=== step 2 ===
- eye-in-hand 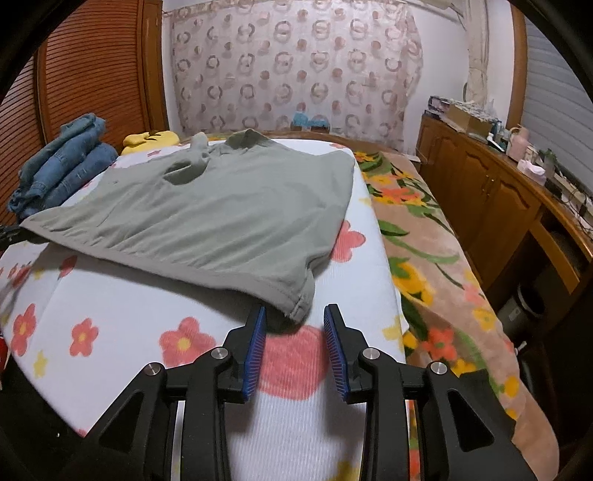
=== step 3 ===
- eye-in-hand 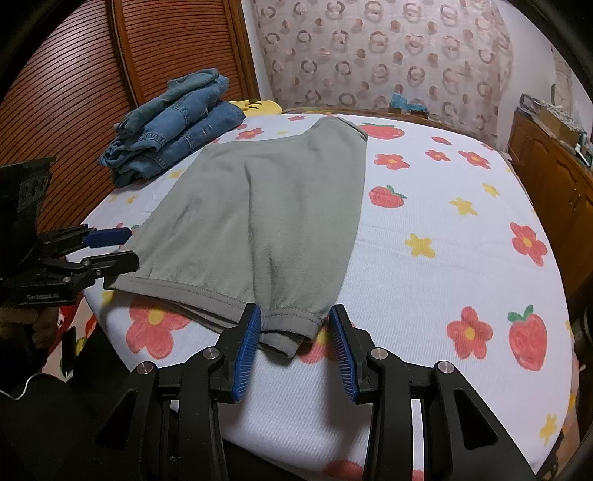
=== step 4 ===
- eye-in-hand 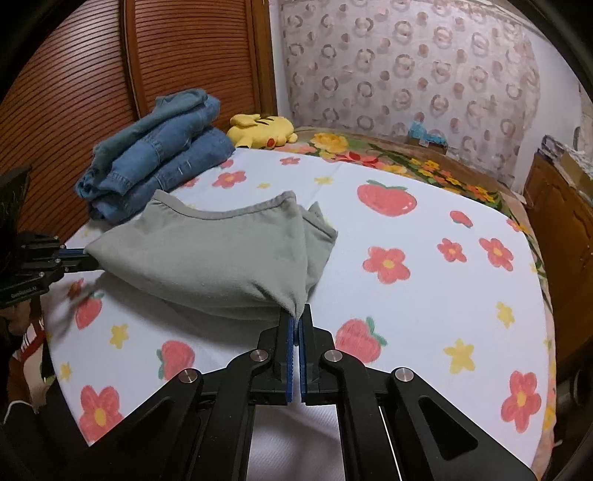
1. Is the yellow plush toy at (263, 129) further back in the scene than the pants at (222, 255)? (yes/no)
yes
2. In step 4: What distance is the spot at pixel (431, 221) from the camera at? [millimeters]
237 mm
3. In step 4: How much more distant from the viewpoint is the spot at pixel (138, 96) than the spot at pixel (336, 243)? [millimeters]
317 mm
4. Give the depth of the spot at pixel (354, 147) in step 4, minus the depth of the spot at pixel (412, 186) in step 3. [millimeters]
852 mm
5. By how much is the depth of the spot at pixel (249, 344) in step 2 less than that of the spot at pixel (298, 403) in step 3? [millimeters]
24 mm
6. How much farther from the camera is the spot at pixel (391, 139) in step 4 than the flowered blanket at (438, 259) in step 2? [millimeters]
1139 mm
